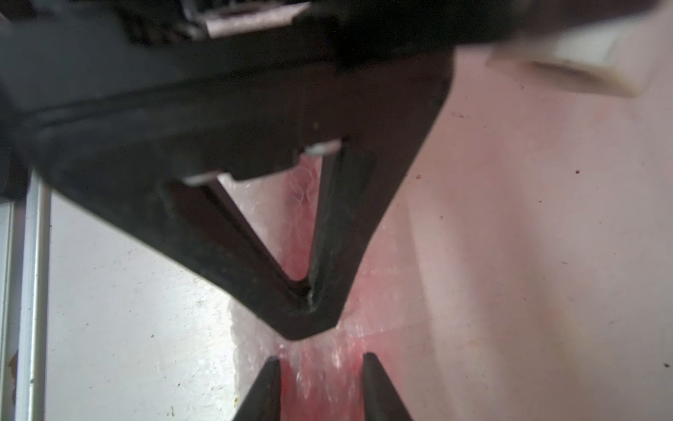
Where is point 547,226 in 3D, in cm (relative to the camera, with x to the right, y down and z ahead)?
(12.1, 0.8, 16.7)

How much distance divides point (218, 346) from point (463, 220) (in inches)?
5.99

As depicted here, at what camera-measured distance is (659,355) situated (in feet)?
0.501

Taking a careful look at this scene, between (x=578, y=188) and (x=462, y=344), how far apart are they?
112 millimetres

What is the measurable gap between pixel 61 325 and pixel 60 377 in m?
0.025

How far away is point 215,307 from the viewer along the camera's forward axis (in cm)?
15.3

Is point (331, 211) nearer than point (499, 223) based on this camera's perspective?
Yes

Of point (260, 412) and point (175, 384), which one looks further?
point (175, 384)

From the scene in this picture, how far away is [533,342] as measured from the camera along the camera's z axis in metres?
0.152

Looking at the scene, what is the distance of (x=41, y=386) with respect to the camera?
0.142 m

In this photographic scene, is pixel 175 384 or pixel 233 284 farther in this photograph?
pixel 175 384

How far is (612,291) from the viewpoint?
160mm

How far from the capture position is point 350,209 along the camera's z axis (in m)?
0.065

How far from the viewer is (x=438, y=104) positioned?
54mm

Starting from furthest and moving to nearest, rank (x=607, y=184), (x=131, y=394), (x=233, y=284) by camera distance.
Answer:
(x=607, y=184) → (x=131, y=394) → (x=233, y=284)

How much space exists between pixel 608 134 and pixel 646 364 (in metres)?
0.122

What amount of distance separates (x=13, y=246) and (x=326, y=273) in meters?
0.203

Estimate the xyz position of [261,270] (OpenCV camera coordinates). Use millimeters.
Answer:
(-20, 14, 72)

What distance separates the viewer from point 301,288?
0.084 metres

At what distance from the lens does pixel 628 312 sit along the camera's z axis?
6.19 inches

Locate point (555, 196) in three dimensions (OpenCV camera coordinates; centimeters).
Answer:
(12.9, -0.8, 17.2)

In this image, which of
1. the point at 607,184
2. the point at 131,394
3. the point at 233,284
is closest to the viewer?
the point at 233,284

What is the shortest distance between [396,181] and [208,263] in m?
0.044
